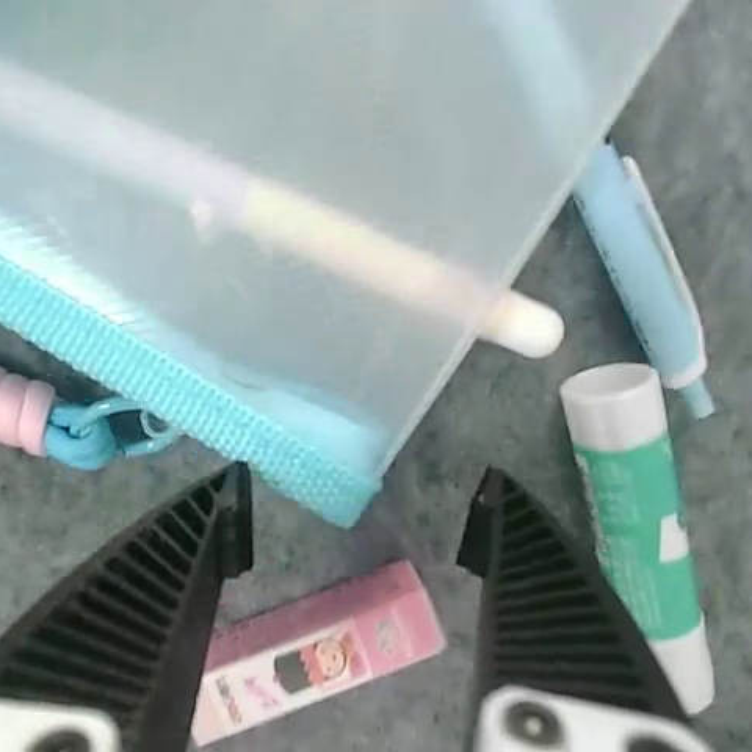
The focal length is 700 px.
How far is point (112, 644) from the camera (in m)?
0.088
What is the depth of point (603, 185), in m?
0.151
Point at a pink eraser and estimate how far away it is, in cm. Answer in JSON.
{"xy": [321, 649], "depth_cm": 15.2}
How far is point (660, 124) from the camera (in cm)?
15.2
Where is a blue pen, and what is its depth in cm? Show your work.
Location: (643, 267)
Edges: (593, 155), (707, 416)
Apparent size = √((707 − 593)² + (416 − 155)²) = 285 px
Real size ≈ 6.8 cm
Distance = focal length × real size ÷ apparent size = 700 × 6.8 ÷ 285 = 16.7 cm
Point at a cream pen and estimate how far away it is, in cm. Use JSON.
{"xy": [268, 220], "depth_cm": 14.5}
